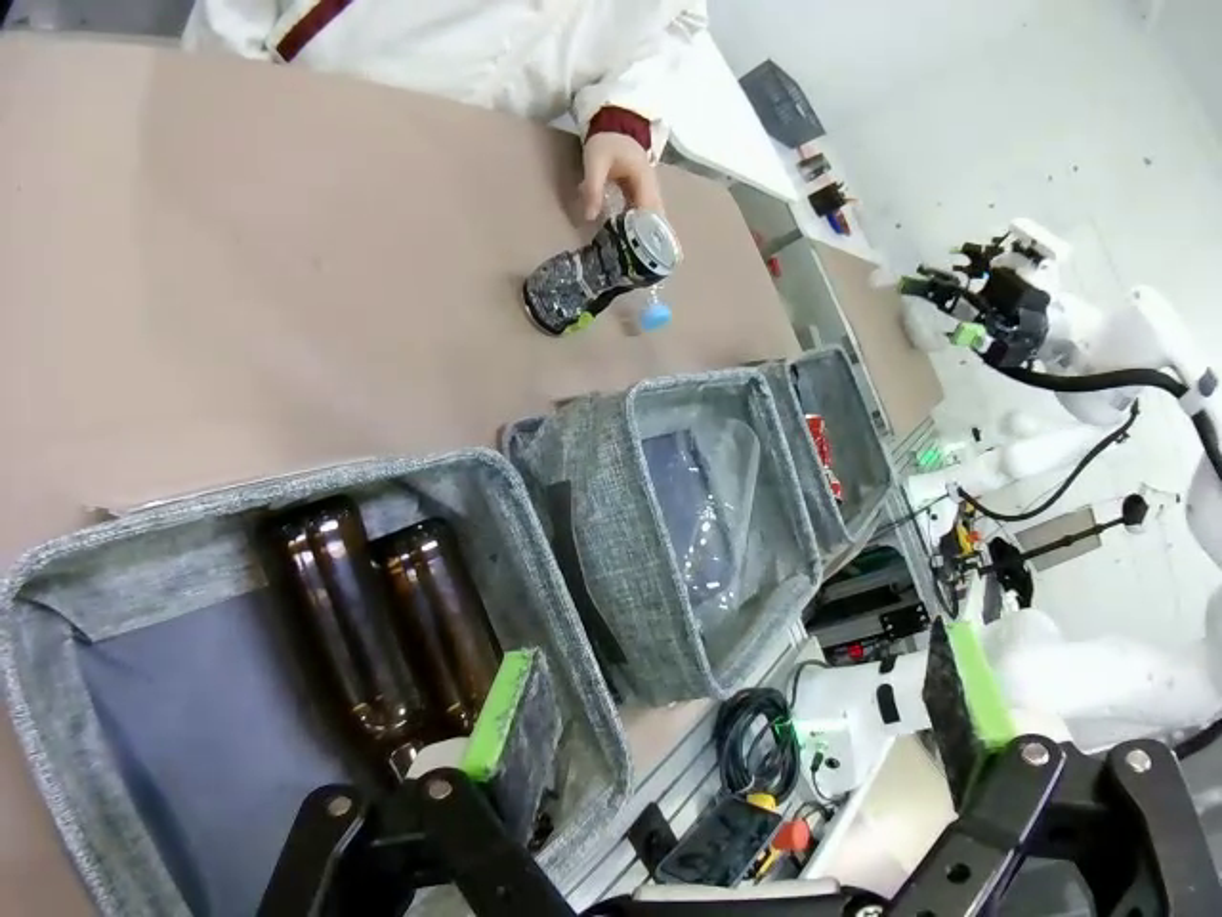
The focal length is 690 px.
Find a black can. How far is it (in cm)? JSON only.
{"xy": [634, 253], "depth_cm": 48.6}
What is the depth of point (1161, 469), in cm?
239.6
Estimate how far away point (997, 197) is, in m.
2.644
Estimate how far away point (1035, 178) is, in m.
2.507
